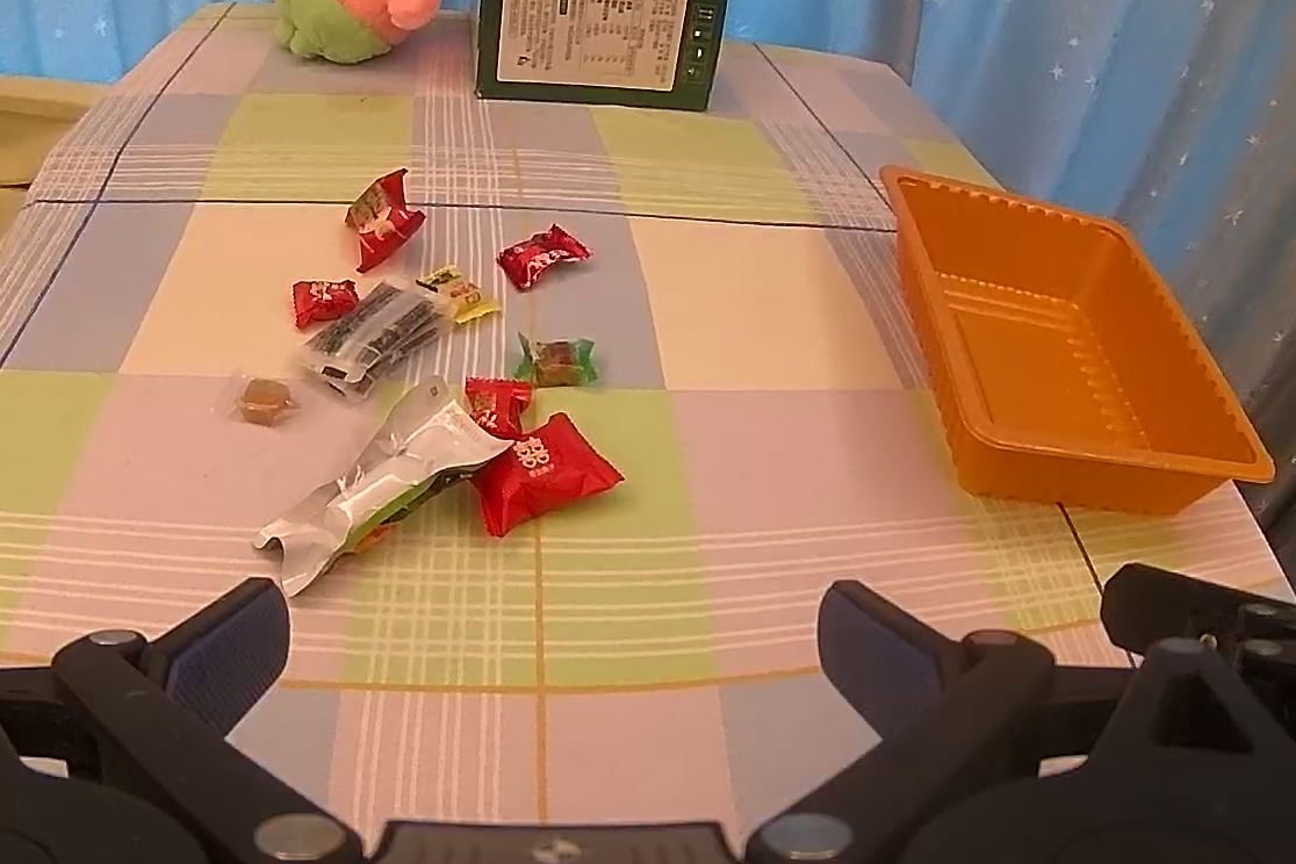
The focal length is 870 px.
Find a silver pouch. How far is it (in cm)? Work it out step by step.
Pixel: (382, 486)
Endpoints: (267, 551), (467, 413)
Size in pixels = √((467 − 267)² + (551 − 413)²) = 243 px
Actual size ≈ 10.6 cm
Distance from the camera = focal length × actual size / size in pixels = 870 × 10.6 / 243 = 38.0 cm
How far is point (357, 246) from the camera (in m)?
0.528
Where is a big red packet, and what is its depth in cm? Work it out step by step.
Pixel: (541, 469)
Endpoints: (524, 432), (557, 509)
Size in pixels = √((557 − 524)² + (509 − 432)²) = 84 px
Actual size ≈ 3.7 cm
Distance from the camera = focal length × actual size / size in pixels = 870 × 3.7 / 84 = 38.3 cm
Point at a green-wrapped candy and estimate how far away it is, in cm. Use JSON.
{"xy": [556, 362], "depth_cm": 44.8}
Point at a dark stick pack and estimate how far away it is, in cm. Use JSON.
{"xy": [374, 335], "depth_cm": 43.3}
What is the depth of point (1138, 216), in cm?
103.1
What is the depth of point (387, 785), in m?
0.284
